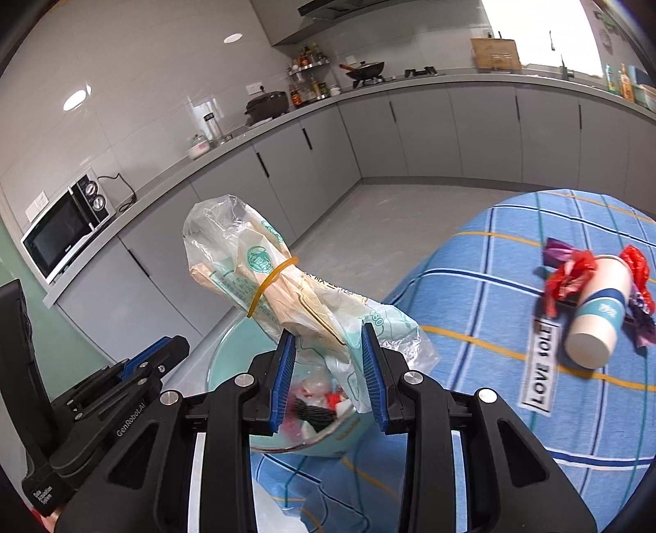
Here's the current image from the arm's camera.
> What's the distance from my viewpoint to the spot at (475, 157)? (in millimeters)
Around 1295 mm.
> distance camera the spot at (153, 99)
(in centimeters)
105 cm from the camera.
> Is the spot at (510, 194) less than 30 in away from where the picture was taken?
No
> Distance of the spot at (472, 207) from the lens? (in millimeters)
Somewhere near 1327 mm.
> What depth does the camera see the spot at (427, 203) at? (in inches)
About 59 in from the camera.
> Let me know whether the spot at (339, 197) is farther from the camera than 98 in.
No
